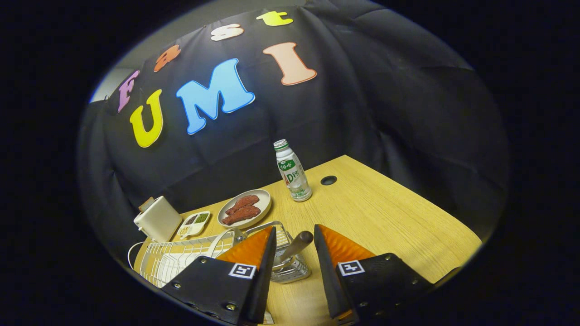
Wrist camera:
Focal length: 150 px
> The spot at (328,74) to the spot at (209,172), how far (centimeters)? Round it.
73 cm or so.
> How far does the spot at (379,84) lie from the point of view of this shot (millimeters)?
Somewhere near 459 mm.
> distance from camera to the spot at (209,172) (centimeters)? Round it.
Looks like 59 cm.
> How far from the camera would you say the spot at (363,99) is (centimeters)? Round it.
56 cm, roughly.
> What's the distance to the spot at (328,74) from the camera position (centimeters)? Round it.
It's 52 cm away.
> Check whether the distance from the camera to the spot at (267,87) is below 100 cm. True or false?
True.
